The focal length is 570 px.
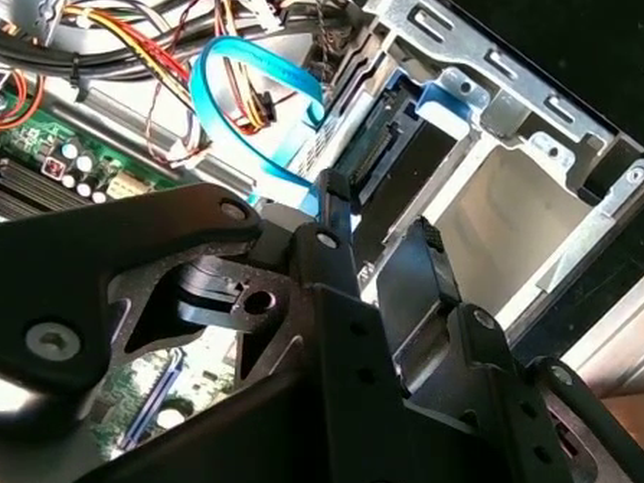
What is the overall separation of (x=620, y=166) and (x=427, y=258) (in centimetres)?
7.5

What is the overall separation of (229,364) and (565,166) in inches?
10.92

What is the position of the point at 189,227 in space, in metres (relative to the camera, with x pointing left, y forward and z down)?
(0.023, 0.100, -0.002)

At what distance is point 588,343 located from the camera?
1.356 feet

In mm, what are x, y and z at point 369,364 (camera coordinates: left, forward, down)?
(-7, 84, 18)

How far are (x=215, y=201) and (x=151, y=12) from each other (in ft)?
0.69

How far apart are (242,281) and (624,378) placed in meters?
0.41

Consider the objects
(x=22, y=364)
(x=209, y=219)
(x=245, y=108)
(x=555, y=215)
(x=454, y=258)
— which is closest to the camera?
(x=22, y=364)

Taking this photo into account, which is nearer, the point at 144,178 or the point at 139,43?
the point at 139,43

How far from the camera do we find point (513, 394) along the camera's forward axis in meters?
0.10

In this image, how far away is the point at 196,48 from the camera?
25.6cm

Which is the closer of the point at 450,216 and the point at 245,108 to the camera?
the point at 245,108

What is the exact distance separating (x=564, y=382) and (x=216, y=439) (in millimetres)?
80

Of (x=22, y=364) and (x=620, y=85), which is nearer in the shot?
(x=22, y=364)

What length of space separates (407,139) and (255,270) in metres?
0.09

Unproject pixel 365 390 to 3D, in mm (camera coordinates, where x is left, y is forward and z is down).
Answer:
(-6, 79, 21)

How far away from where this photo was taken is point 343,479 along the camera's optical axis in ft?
0.21

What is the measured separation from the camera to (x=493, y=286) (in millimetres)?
246

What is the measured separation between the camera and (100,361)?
0.07 metres

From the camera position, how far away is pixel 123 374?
39.8 cm

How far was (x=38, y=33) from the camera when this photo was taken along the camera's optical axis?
25.7 cm

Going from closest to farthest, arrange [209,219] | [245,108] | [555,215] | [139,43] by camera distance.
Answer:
[209,219], [555,215], [139,43], [245,108]

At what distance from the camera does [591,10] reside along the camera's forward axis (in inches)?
5.81
